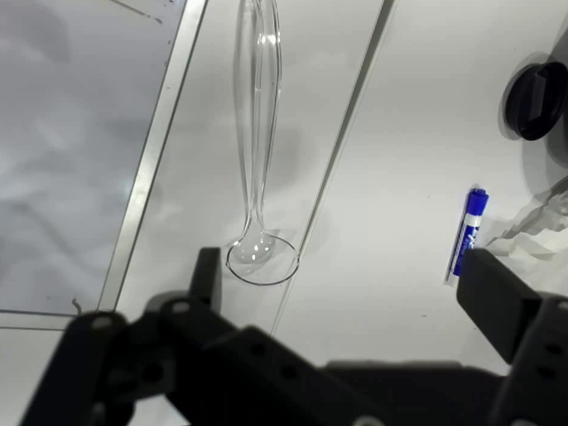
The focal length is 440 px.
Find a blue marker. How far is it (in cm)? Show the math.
Position in the image: (467, 232)
Opposite edges: (453, 278), (481, 188)
Size in the image = sqrt((481 - 453)^2 + (278 - 188)^2) = 94 px
Physical size ≈ 11.2 cm
Depth = focal length * physical size / size in the image = 440 * 11.2 / 94 = 52.4 cm
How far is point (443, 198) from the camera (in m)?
0.474
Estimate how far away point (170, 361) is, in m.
0.114
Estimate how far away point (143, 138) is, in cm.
29.6
